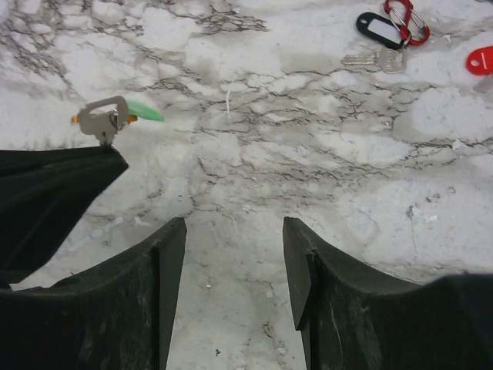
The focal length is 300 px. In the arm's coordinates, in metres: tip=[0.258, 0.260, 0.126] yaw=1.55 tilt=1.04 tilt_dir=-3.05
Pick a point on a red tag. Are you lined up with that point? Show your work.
Red tag: pixel (480, 59)
Where the gripper would land, going straight down: (262, 227)
Error right in the picture ~ 0.179 m
Error up in the picture ~ 0.131 m
Picture right, in the arm's axes = (cos(yaw), sin(yaw)) = (cos(1.55), sin(1.55)) = (0.021, 1.000)
Picture up, in the arm's axes = (-sin(yaw), cos(yaw)) = (-1.000, 0.021)
Move = error right * picture right + error up * picture up = 0.179 * (0.021, 1.000) + 0.131 * (-1.000, 0.021) = (-0.127, 0.182) m
Target = tip + move = (0.258, 0.260) + (-0.127, 0.182) = (0.131, 0.442) m
Length of the move = sqrt((-0.127)**2 + 0.182**2) = 0.222 m
Lined up (within 0.02 m)? 0.222 >= 0.02, so no
